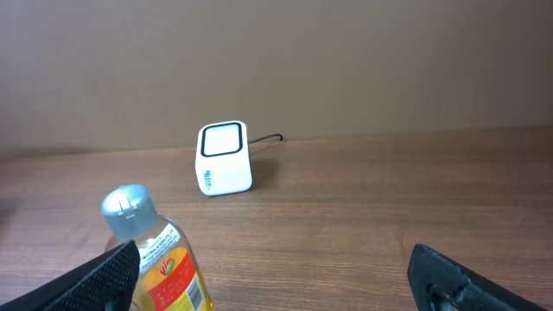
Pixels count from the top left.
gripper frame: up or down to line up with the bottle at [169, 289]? Down.
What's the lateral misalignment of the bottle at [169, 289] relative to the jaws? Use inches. Left: 3.0 in.
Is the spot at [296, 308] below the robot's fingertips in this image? Yes.
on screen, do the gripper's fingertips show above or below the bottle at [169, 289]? Above.
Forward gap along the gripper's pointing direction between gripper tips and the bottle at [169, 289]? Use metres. 0.069 m.
